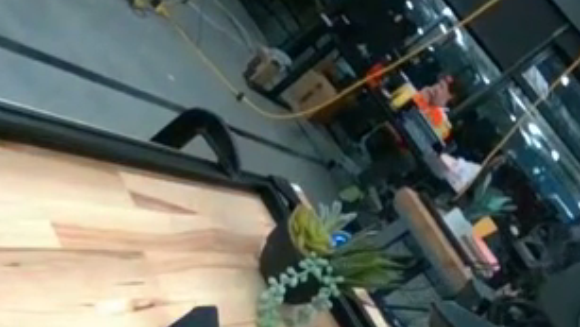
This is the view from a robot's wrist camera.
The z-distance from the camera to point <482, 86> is 4844 millimetres.
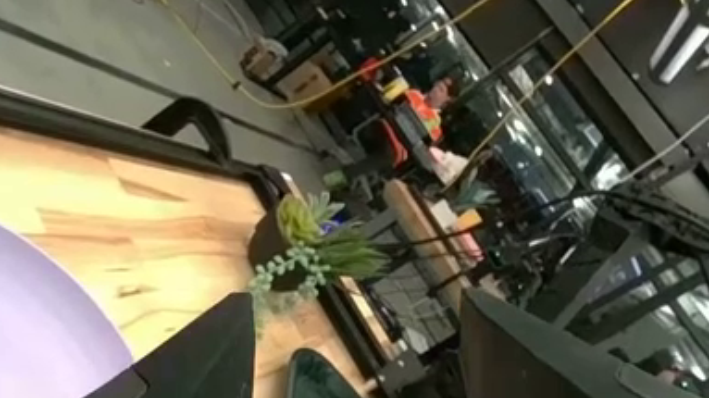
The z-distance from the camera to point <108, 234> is 471 millimetres.
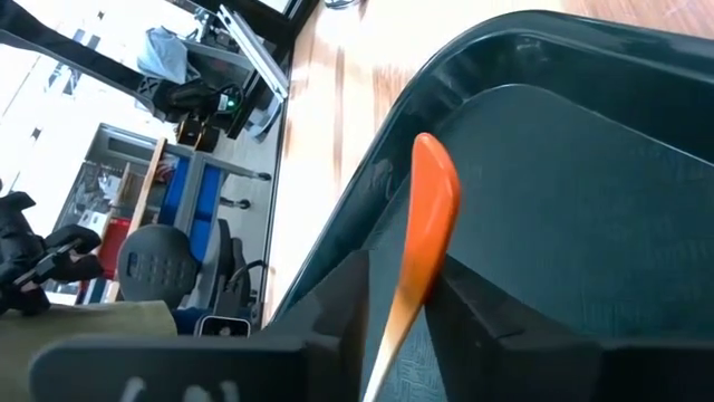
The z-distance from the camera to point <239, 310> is 357 millimetres.
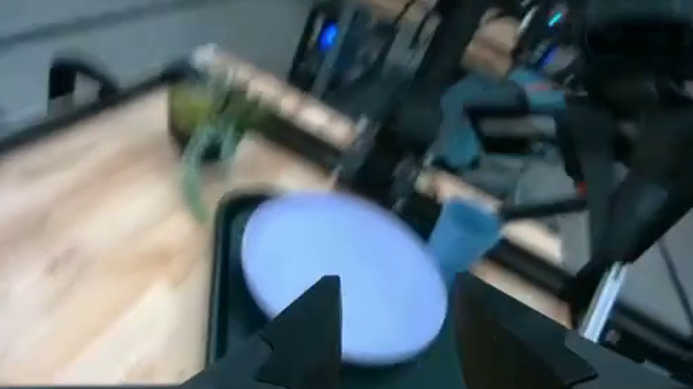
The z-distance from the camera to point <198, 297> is 474 millimetres.
